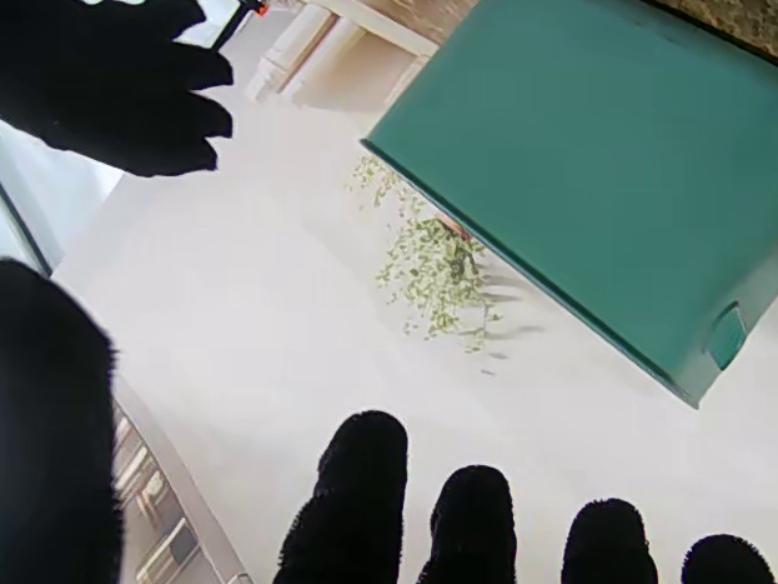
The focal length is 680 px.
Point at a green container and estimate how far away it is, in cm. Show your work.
Pixel: (610, 140)
Endpoints: (528, 275), (716, 36)
Span in pixels = √((716 − 528)² + (275 − 36)²) = 304 px
True span ≈ 14.3 cm
Depth = focal length × true span ÷ span in pixels = 680 × 14.3 ÷ 304 = 32.0 cm
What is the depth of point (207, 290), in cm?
98.8
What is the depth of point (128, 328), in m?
1.067
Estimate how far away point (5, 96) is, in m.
0.281
